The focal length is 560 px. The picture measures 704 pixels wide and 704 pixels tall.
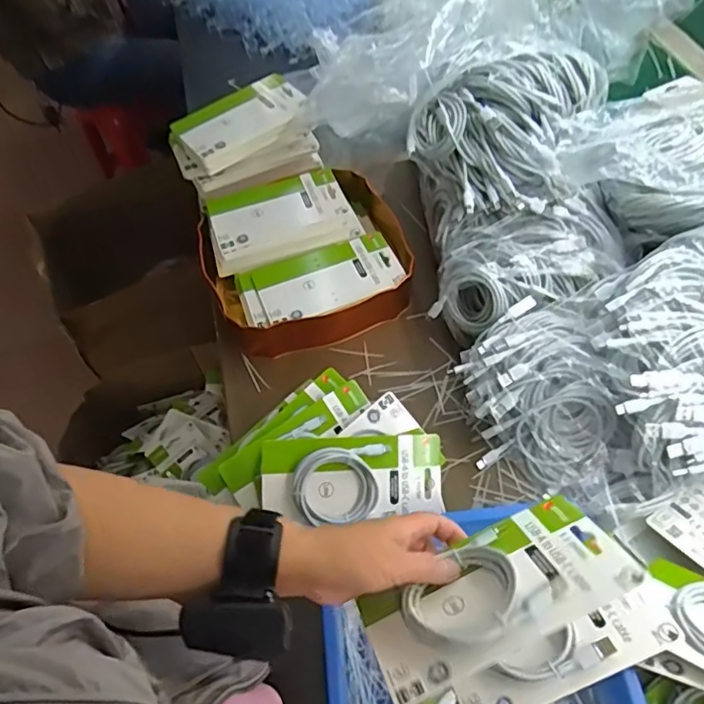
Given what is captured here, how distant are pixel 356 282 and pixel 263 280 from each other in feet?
0.396

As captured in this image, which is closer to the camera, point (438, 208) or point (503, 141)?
point (503, 141)

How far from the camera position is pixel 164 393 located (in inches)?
47.43

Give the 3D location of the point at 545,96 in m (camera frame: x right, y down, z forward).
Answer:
(0.219, -0.289, 0.662)

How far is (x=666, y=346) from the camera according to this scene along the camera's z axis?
0.532 meters

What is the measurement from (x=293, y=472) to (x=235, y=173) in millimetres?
474

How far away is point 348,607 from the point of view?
0.526m

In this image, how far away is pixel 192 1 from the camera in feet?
4.321

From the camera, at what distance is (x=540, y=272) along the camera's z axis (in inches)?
25.14

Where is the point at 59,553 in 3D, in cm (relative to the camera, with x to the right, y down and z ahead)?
(-15.8, 10.9, 29.4)

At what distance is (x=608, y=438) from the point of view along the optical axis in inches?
23.33

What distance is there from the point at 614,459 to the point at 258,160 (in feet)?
1.975

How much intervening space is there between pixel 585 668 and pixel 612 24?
3.583 ft

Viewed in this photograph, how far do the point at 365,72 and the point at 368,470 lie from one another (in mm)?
563

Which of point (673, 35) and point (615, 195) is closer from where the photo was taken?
point (615, 195)

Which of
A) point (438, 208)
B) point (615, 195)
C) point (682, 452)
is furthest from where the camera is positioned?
point (438, 208)

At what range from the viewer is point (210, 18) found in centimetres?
126.4

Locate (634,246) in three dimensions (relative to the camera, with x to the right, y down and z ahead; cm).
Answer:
(33.3, -12.3, 68.0)

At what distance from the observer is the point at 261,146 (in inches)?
31.35

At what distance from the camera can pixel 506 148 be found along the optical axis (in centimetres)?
64.7

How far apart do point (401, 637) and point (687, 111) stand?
1.857 feet

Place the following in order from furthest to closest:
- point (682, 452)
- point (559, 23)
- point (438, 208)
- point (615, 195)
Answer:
1. point (559, 23)
2. point (438, 208)
3. point (615, 195)
4. point (682, 452)

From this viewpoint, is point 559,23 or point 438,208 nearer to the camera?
point 438,208
